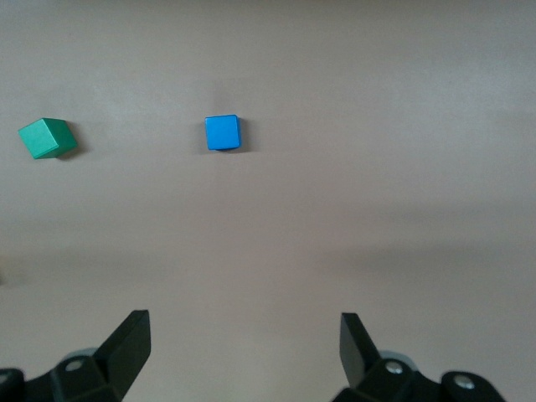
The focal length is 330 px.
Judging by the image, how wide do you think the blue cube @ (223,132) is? Just about 5.4 centimetres.
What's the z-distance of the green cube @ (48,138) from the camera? That's 49.8 centimetres.
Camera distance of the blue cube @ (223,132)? Approximately 49.0 centimetres.
